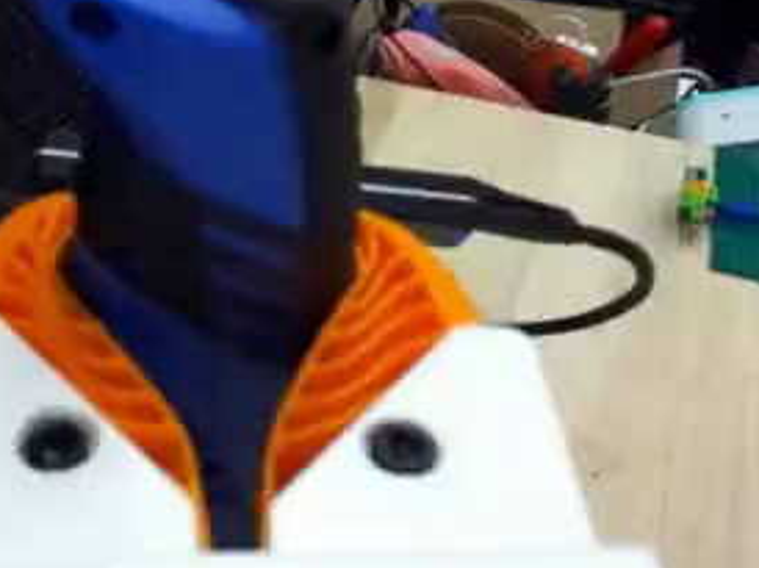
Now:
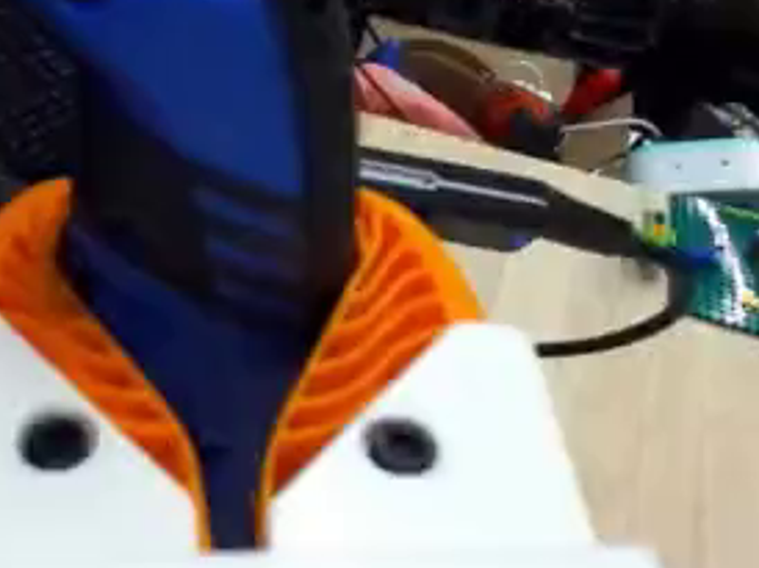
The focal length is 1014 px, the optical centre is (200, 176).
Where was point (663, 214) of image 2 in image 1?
[705, 170]
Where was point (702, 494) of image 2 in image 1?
[741, 458]
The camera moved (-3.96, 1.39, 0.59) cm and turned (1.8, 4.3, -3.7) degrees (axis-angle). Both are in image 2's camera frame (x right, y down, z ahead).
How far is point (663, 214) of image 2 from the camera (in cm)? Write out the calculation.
Match in image 1: (705, 170)
Lens distortion: small
Corrected for the turn = (705, 170) rotated by (-1.8, -4.3, 3.7) degrees = (612, 231)
Parallax in x = 612 - 663 = -51 px
Pixels from centre = 612 - 200 = 412 px
Depth = (focal length * move right - pixels from centre * move ahead) / parallax = (1014 * (-3.96) - 412 * 0.59) / (-51) = (-4015.44 - 243.08) / (-51) = -4258.52 / (-51) = 83.5 cm
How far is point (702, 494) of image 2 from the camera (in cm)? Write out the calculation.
Match in image 1: (741, 458)
Lens distortion: small
Corrected for the turn = (741, 458) rotated by (-1.8, -4.3, 3.7) degrees = (632, 513)
Parallax in x = 632 - 702 = -70 px
Pixels from centre = 632 - 200 = 432 px
Depth = (focal length * move right - pixels from centre * move ahead) / parallax = (1014 * (-3.96) - 432 * 0.59) / (-70) = (-4015.44 - 254.88) / (-70) = -4270.32 / (-70) = 61.0 cm
